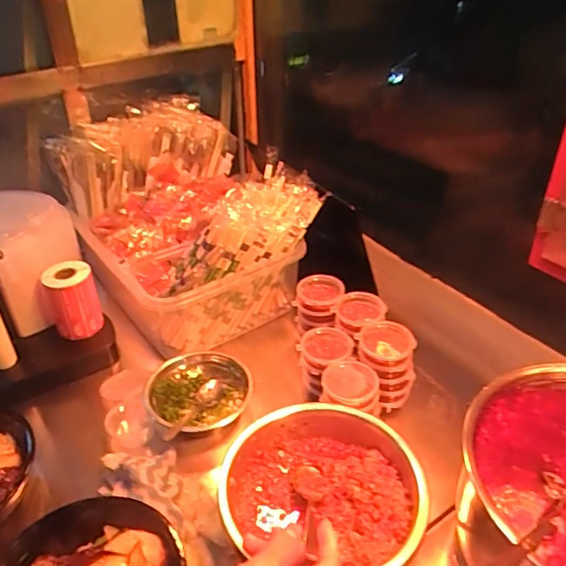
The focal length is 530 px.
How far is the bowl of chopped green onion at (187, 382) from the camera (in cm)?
67.8
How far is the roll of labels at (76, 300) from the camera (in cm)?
75.4
